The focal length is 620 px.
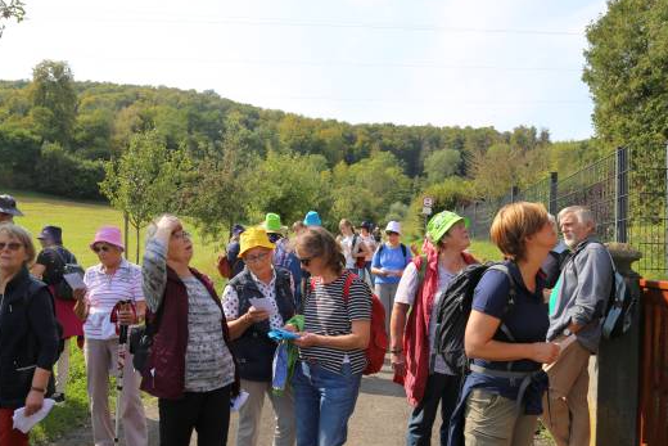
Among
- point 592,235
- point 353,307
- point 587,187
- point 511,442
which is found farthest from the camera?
point 587,187

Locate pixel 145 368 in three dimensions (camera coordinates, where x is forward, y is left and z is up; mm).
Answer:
(3361, 1030, -793)

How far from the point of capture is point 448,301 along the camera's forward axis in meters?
3.27

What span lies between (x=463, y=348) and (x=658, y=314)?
1962 millimetres

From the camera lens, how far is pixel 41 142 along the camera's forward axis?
78.8 meters

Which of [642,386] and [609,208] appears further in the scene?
[609,208]

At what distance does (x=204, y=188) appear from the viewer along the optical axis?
20376 millimetres

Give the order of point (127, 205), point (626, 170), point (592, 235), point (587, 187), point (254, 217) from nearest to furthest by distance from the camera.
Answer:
point (592, 235) < point (626, 170) < point (587, 187) < point (127, 205) < point (254, 217)

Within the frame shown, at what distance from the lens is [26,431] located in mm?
3559

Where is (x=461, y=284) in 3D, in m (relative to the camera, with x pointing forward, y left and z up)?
(3.17, -0.65, -0.32)

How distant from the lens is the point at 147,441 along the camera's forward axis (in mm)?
4945

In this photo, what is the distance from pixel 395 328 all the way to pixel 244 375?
116 centimetres

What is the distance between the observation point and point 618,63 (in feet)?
102

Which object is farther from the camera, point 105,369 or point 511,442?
point 105,369

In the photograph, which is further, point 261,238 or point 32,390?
point 261,238

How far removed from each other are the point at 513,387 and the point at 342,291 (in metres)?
1.23

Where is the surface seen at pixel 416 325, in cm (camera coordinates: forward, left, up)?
(457, -61, -76)

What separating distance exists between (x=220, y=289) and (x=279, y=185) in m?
15.1

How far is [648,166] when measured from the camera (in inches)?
317

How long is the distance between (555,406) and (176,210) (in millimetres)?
15903

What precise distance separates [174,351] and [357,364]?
1126 mm

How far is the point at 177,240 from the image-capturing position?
11.7 ft

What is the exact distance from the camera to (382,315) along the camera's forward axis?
156 inches
